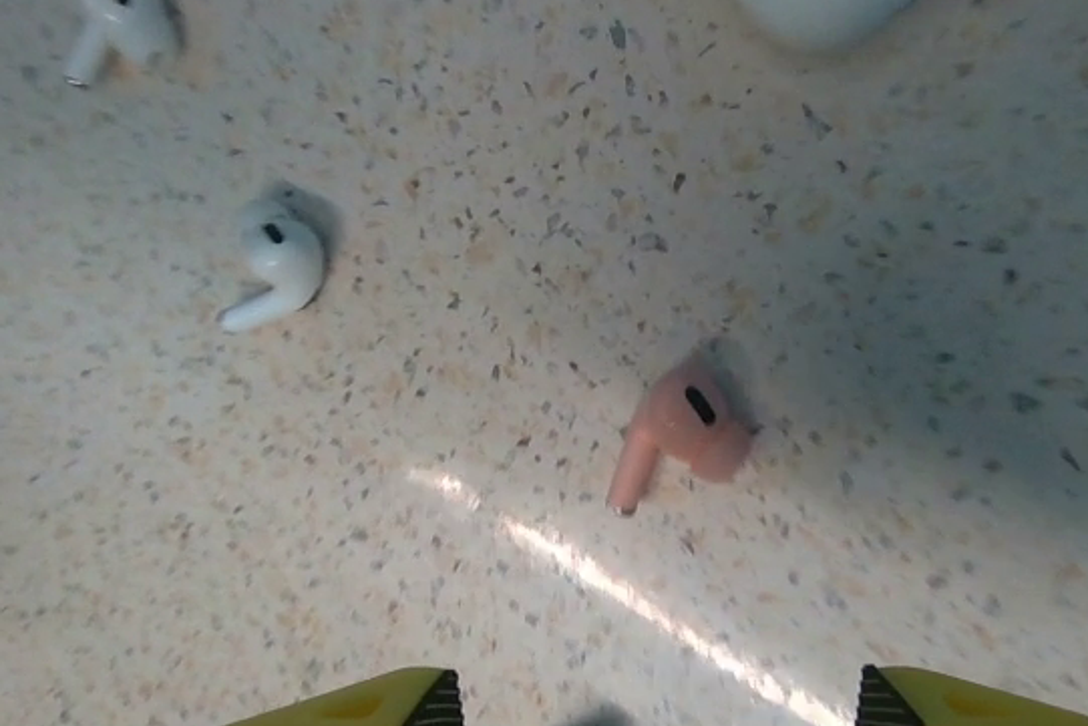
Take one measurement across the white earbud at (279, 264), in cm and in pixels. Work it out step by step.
Physical size ≈ 2.5 cm
Edges: (266, 323), (291, 213)
Size in pixels = √((291 − 266)² + (323 − 213)²) = 113 px
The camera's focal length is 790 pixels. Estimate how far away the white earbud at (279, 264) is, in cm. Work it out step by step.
Depth = focal length × physical size / size in pixels = 790 × 2.5 / 113 = 17.5 cm
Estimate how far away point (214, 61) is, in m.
0.174
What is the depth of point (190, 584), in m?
0.198
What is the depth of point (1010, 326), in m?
0.130
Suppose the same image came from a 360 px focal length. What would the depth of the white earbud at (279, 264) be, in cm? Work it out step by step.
Depth = focal length × physical size / size in pixels = 360 × 2.5 / 113 = 8.0 cm
